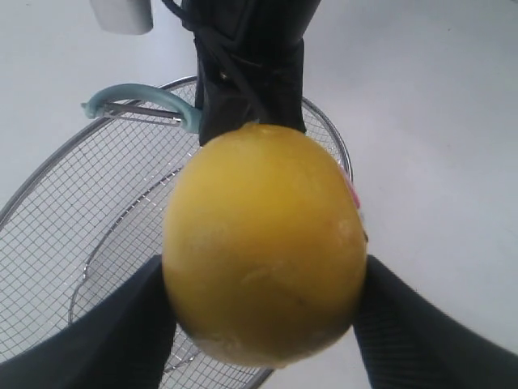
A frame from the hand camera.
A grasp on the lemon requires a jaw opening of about 51 mm.
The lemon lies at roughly 89 mm from the camera.
